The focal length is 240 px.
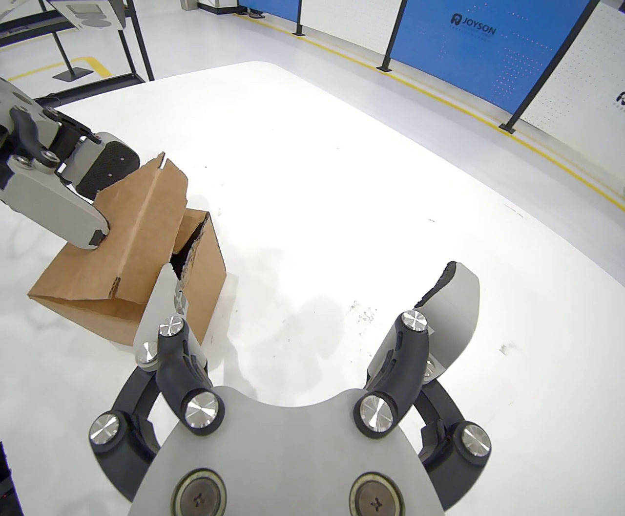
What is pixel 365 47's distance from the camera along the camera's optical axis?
246.0 cm

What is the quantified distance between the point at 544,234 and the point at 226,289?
0.424 metres

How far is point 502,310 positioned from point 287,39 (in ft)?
12.196

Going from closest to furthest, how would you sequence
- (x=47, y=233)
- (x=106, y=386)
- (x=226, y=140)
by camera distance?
1. (x=106, y=386)
2. (x=47, y=233)
3. (x=226, y=140)

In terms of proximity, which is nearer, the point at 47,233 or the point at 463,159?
the point at 47,233

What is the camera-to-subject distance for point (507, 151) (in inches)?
66.80

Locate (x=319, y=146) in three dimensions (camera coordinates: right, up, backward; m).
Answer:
(0.037, 0.172, -0.362)

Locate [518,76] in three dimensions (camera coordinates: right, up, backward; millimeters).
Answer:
(1866, 1496, -1675)

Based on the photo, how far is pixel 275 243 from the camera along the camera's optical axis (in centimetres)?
25.6

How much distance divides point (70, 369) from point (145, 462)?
7.03 inches

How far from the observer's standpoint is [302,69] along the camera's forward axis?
2.216m

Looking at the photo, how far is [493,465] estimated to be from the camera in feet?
0.516

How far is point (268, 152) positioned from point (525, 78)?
2676 millimetres

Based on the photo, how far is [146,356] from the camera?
0.080m

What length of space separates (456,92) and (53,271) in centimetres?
311.4

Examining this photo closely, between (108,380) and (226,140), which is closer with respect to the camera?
(108,380)

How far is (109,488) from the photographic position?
5.56 inches

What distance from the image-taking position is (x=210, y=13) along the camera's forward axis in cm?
325.5

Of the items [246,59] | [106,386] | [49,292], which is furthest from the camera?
[246,59]

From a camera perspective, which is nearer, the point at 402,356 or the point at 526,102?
the point at 402,356

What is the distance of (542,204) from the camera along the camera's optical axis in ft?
4.485

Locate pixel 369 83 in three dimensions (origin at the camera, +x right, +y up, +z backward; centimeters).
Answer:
(72.9, 168.2, -217.0)

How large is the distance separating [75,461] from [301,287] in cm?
20.1
